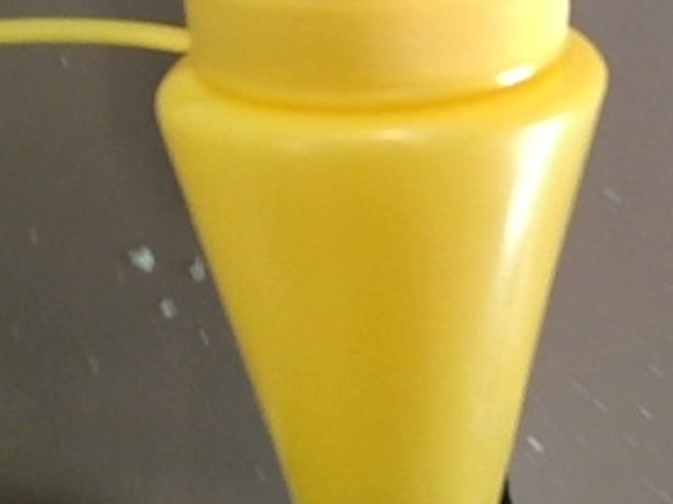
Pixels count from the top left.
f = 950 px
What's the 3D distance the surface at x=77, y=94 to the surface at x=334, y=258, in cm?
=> about 16.2 cm
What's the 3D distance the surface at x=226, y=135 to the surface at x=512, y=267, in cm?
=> about 2.8 cm
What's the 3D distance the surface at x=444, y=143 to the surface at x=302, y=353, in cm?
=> about 2.3 cm
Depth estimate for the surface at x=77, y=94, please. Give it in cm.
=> about 22.4 cm
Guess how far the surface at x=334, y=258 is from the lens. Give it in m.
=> about 0.078 m
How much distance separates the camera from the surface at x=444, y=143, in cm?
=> about 7.4 cm
